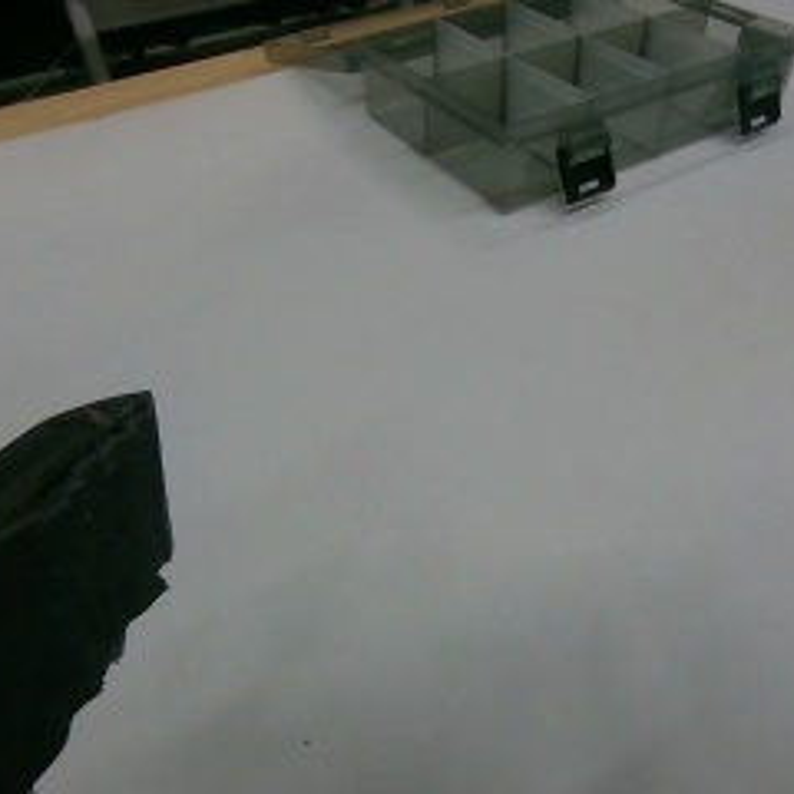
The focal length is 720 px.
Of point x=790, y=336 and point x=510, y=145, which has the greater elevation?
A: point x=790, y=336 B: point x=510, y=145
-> B
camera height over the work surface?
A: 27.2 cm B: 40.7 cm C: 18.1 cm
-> C
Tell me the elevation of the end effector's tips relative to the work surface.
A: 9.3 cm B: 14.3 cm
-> A
